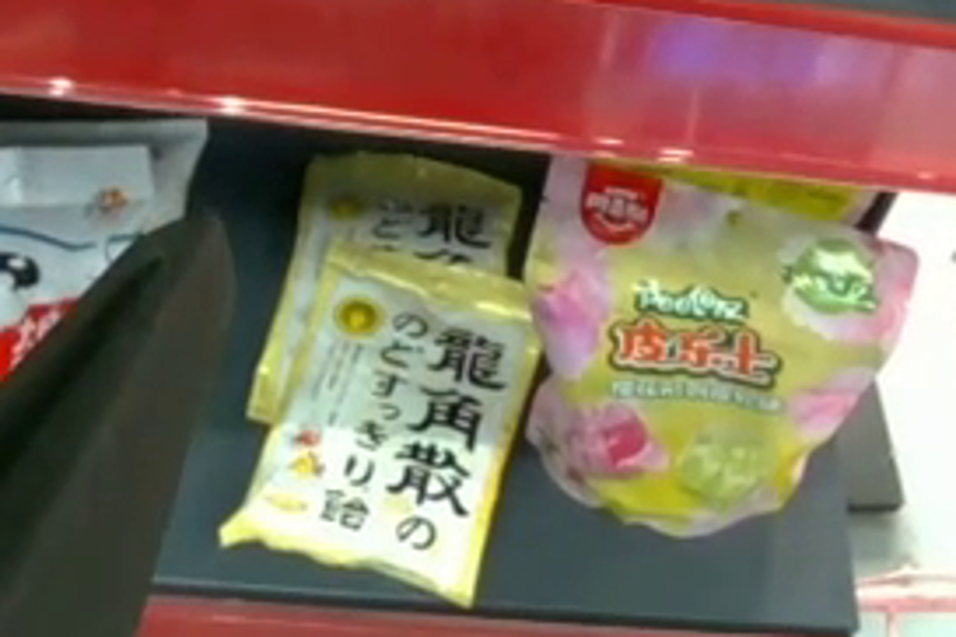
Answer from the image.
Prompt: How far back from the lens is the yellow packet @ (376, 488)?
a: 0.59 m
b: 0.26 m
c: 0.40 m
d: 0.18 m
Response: a

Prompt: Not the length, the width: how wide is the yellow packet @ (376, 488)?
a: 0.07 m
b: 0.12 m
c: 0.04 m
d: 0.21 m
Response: b

